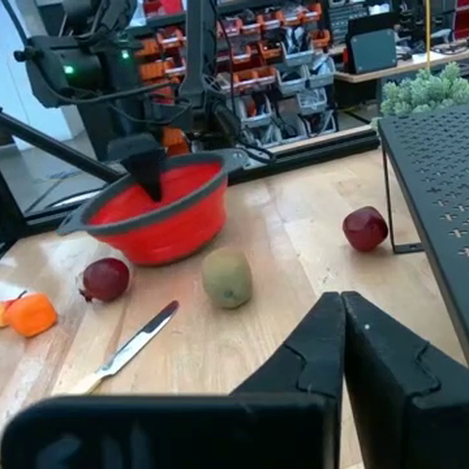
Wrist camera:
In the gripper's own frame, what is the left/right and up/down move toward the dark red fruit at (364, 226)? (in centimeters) right: 6 cm, then down: 8 cm
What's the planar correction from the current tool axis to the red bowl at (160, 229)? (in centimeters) left: 16 cm, then down: 10 cm
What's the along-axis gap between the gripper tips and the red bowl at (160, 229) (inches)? 14 in
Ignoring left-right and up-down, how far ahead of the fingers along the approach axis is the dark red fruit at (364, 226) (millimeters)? 308 mm
